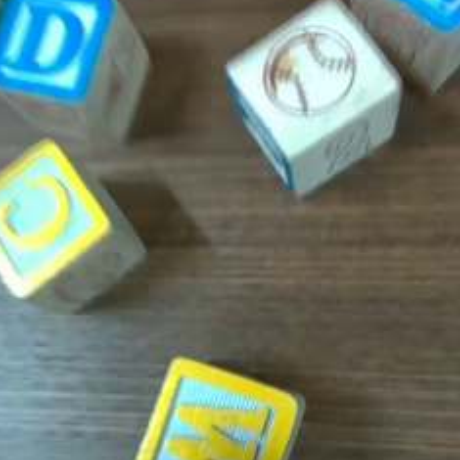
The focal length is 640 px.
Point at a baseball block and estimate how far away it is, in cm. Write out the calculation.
Pixel: (314, 79)
Edge pixels: (275, 32), (360, 157)
Size in the image = √((360 - 275)² + (157 - 32)²) = 151 px
Physical size ≈ 3.7 cm
Distance = focal length × physical size / size in the image = 640 × 3.7 / 151 = 15.7 cm
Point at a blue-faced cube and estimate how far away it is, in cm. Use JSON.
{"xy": [69, 59], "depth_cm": 15.7}
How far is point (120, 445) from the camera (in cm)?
17.2
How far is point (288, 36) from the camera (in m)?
0.147
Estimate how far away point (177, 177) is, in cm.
18.0
